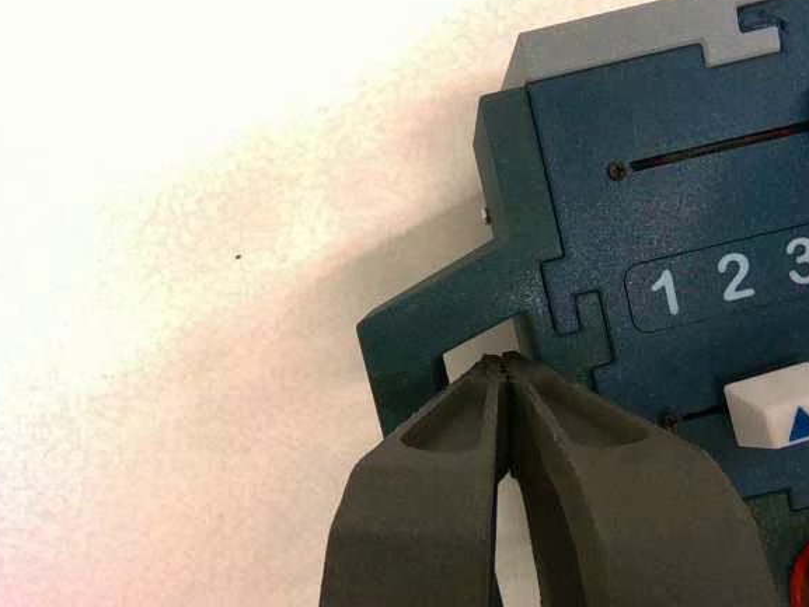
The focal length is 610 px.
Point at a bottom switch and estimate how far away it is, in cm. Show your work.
Pixel: (780, 403)
Edges: (770, 372), (791, 444)
Size in the image = √((791 - 770)² + (444 - 372)²) = 75 px
True size ≈ 1.6 cm
Distance from the camera = focal length × true size / size in the image = 610 × 1.6 / 75 = 13.0 cm
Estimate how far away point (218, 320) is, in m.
0.202
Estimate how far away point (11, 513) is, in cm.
21.2
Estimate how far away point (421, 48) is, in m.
0.190
